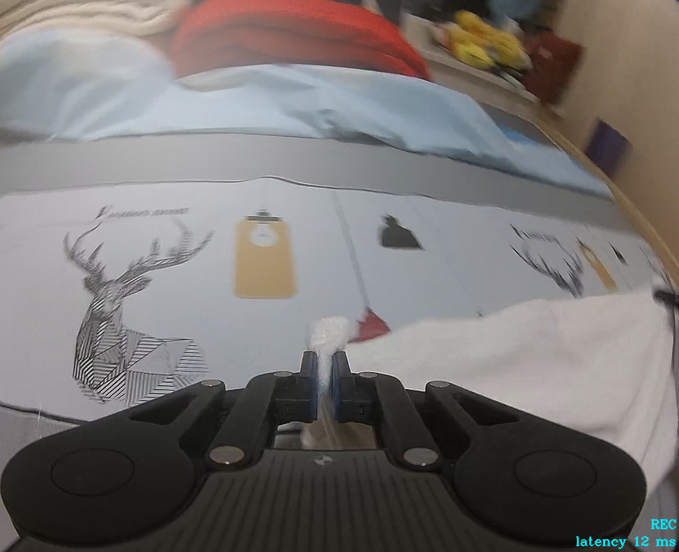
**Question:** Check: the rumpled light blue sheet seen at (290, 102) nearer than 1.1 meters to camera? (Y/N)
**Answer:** Y

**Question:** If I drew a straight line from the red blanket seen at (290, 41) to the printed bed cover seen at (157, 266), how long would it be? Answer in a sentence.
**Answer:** The 3D distance between the red blanket seen at (290, 41) and the printed bed cover seen at (157, 266) comes to 0.491 meters.

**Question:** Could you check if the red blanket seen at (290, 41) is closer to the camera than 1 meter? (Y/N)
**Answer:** Y

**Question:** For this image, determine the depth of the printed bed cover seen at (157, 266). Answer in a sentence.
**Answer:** The camera sees the printed bed cover seen at (157, 266) at a depth of 0.296 meters.

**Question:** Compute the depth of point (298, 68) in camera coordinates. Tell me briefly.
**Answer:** Looking through the camera, point (298, 68) is about 0.541 meters away.

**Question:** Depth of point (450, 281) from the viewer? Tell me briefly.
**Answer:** The camera sees point (450, 281) at a depth of 0.378 meters.

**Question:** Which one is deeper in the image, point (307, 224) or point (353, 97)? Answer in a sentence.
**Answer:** Of point (353, 97) and point (307, 224), the more remote from the camera is point (353, 97).

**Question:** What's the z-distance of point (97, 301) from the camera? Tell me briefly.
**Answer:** The distance from the camera to point (97, 301) is 0.251 meters.

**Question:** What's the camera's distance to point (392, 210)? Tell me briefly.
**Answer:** From the lens, point (392, 210) is about 0.451 meters away.

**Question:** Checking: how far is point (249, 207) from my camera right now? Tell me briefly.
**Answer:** Point (249, 207) lies at roughly 0.389 meters from the camera.

